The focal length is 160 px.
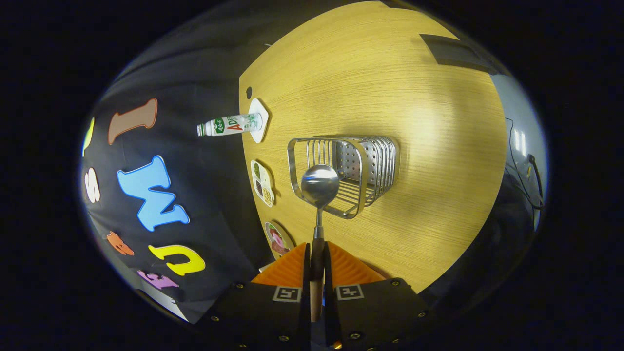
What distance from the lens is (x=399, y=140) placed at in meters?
0.184

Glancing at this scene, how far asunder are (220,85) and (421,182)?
3.210ft

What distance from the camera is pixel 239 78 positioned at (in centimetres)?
63.6

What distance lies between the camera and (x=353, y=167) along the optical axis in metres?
0.240

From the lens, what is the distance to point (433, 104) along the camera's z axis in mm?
130

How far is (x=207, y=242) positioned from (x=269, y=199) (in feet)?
1.648

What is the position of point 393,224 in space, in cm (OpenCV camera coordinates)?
(11.7, 7.5, 21.8)

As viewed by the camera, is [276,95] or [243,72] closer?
[276,95]

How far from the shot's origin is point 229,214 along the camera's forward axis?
27.23 inches

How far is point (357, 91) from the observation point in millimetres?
207

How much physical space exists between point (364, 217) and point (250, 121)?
449mm

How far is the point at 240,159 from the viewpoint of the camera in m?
0.693

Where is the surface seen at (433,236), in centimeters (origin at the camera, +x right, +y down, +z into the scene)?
(16.3, 8.8, 16.7)

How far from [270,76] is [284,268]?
0.558 m

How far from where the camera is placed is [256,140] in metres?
0.510

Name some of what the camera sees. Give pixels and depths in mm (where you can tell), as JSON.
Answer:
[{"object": "shiny wire cutlery holder", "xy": [362, 171]}, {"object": "matt wood-grain table", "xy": [429, 146], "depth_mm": 155}]

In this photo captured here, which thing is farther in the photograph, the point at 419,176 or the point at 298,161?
the point at 298,161

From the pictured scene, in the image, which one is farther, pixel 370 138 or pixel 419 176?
pixel 419 176
